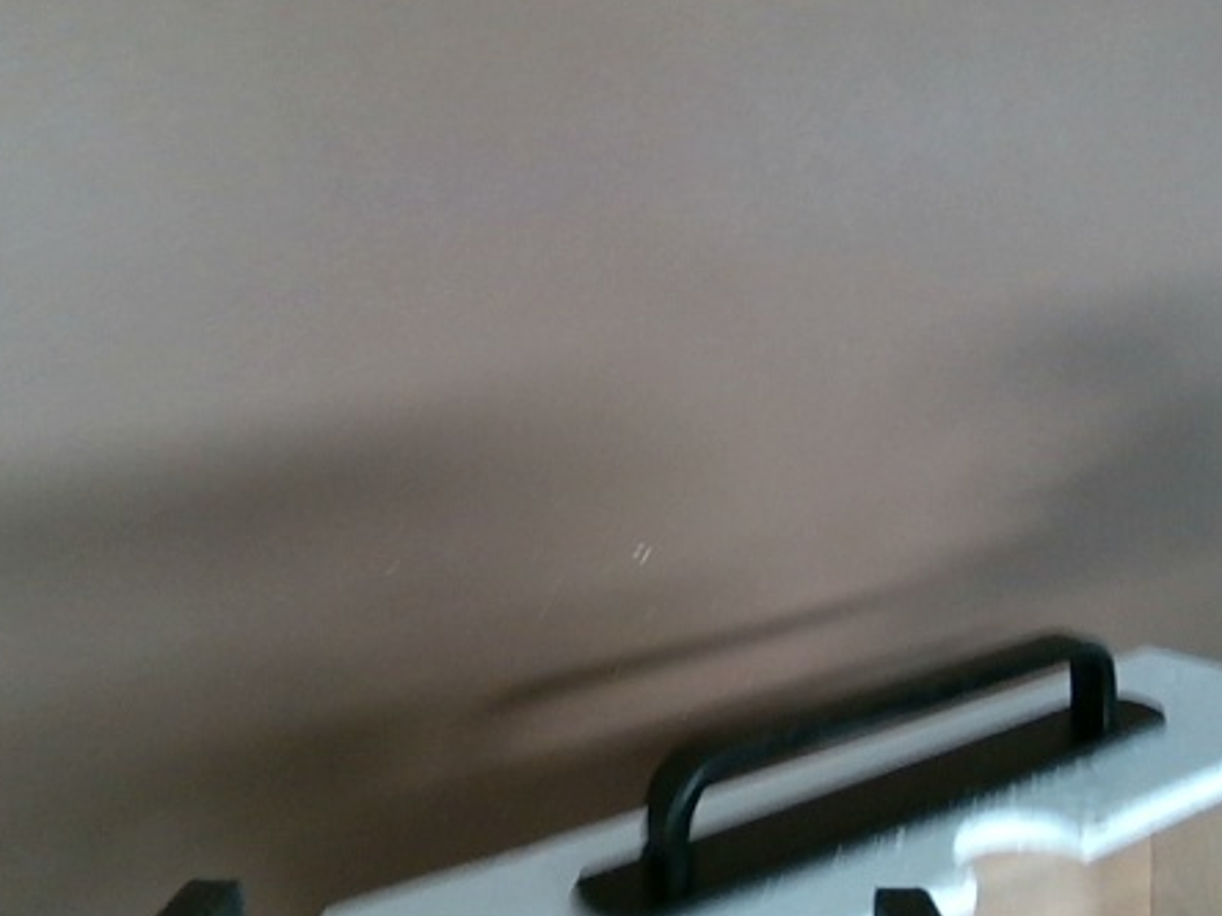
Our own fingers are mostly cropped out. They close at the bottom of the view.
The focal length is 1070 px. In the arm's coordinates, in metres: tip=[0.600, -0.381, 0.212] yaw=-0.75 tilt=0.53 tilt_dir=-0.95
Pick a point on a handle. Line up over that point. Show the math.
Handle: pixel (710, 760)
Spot straight below the gripper: (267, 595)
Offset right in the picture ≈ 0.085 m
Offset up in the picture ≈ -0.028 m
Picture right, in the arm's axes = (cos(yaw), sin(yaw)) = (cos(-0.75), sin(-0.75)) = (0.732, -0.682)
Picture up, in the arm's axes = (-sin(yaw), cos(yaw)) = (0.682, 0.732)
Move = offset right × picture right + offset up × picture up = 0.085 × (0.732, -0.682) + (-0.028) × (0.682, 0.732) = (0.043, -0.078) m
New position = tip + move = (0.600, -0.381) + (0.043, -0.078) = (0.643, -0.459) m
Length of the move = √(0.043² + (-0.078)²) = 0.089 m
Lined up to begin with (within 0.02 m)? 0.089 ≥ 0.02, so no
